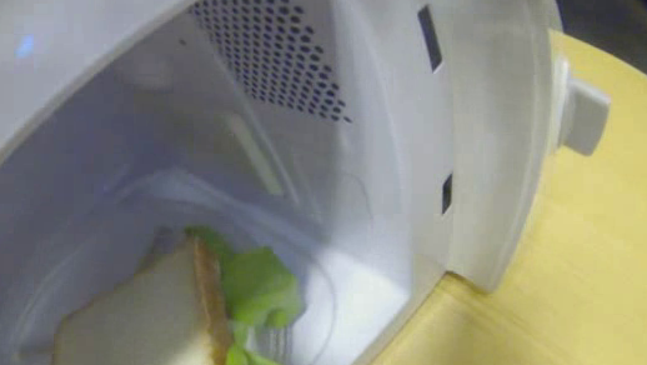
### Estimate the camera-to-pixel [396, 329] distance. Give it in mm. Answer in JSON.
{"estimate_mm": 213}

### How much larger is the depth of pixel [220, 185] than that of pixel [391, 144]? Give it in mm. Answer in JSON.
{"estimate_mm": 129}

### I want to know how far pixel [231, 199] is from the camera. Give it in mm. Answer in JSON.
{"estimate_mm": 250}

